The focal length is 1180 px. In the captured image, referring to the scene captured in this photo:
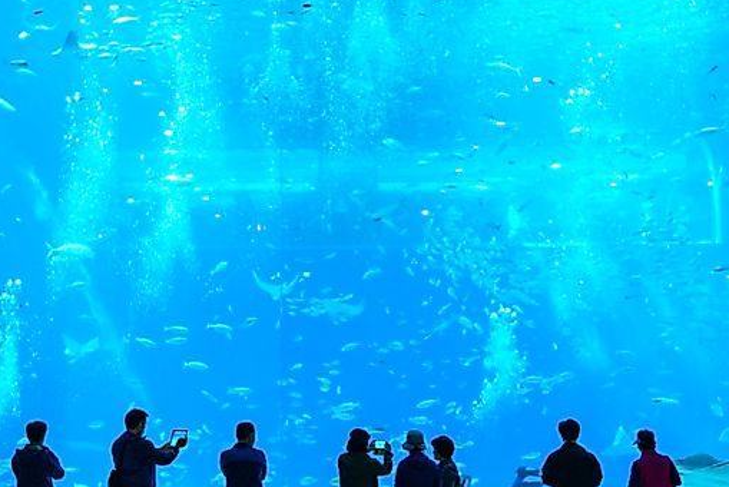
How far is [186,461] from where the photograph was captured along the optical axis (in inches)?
1277

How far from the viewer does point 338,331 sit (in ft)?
115

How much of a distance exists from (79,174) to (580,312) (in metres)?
15.6

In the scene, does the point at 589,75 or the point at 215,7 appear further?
the point at 589,75

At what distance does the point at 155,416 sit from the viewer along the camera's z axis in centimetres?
3458

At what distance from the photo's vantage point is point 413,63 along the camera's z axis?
2512cm

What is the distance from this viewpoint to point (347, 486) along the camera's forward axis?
846 cm

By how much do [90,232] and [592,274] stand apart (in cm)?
1417

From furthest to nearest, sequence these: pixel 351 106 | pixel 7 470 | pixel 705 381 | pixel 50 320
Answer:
pixel 705 381
pixel 50 320
pixel 7 470
pixel 351 106

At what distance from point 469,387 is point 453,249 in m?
6.97

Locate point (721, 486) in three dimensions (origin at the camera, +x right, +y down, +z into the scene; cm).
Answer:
(528, 360, 1764)

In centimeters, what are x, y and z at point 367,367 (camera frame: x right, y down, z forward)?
(8, 371, 3537)

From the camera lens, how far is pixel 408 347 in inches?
1362

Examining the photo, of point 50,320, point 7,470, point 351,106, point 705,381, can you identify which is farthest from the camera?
point 705,381

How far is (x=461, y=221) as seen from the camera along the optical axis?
2987 centimetres

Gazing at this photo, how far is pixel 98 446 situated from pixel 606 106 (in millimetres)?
19066

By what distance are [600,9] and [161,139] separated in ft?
36.2

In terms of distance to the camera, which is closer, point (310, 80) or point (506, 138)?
point (310, 80)

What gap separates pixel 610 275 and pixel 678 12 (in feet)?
25.2

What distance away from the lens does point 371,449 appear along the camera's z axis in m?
8.68

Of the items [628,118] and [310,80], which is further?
[628,118]

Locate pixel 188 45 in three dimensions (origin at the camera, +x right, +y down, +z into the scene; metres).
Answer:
(-3.84, -4.32, 25.81)

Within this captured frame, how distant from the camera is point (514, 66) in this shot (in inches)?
1176
